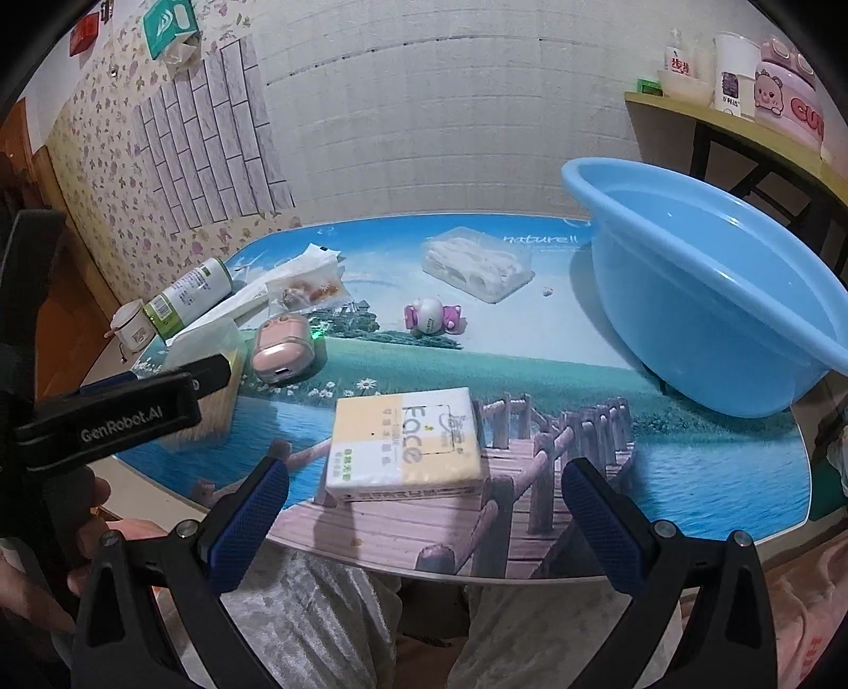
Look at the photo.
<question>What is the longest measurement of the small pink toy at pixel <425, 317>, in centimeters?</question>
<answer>Roughly 3.4 cm.</answer>
